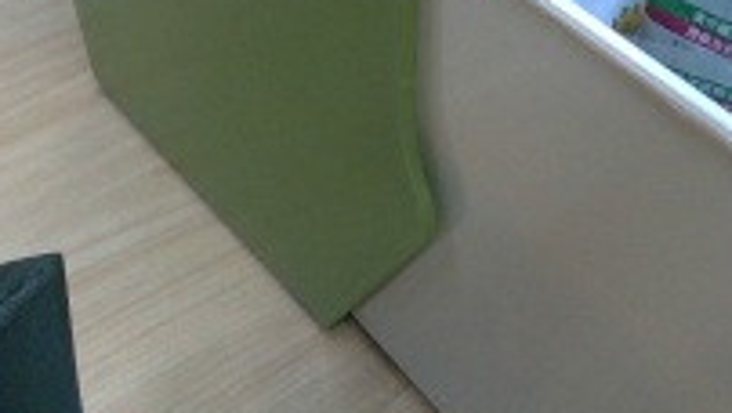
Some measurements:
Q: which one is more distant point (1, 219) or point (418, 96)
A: Point (1, 219) is further away.
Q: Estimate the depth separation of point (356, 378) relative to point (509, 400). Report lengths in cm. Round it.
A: Roughly 4 cm farther from the camera.
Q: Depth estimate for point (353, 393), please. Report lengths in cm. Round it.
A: Point (353, 393) sits about 18 cm away.
